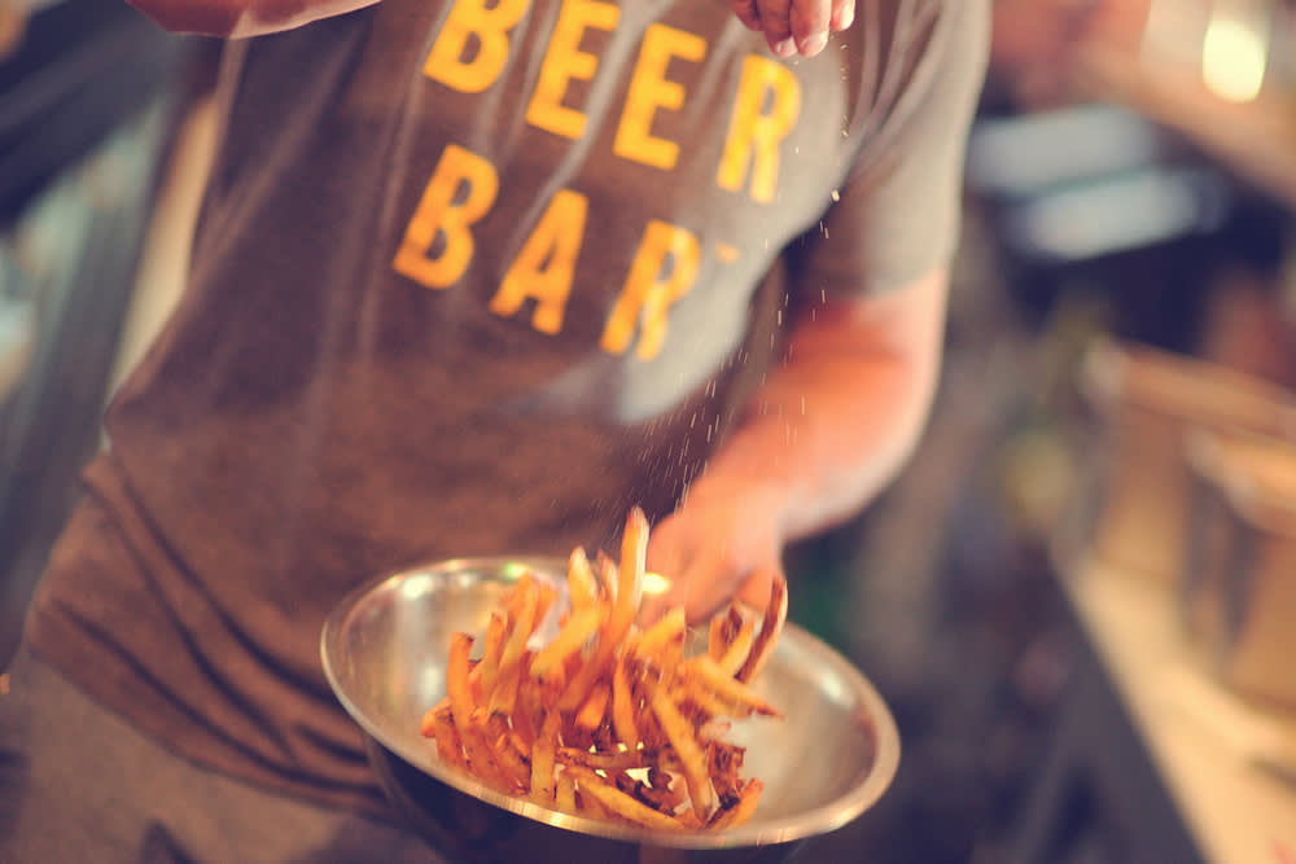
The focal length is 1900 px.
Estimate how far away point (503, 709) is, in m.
0.98
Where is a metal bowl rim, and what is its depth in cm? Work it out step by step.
Pixel: (624, 832)
Endpoints: (320, 653), (880, 797)
Apparent size = √((880 − 320)² + (797 − 653)²) = 578 px
True size ≈ 28.8 cm
Distance from the camera = focal length × true size / apparent size = 1900 × 28.8 / 578 = 94.7 cm
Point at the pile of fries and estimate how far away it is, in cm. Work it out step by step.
Pixel: (609, 700)
Endpoints: (446, 684), (780, 715)
Apparent size = √((780 − 446)² + (715 − 684)²) = 335 px
True size ≈ 17.3 cm
Distance from the camera = focal length × true size / apparent size = 1900 × 17.3 / 335 = 98.1 cm
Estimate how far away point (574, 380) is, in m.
1.20
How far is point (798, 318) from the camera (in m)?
1.39
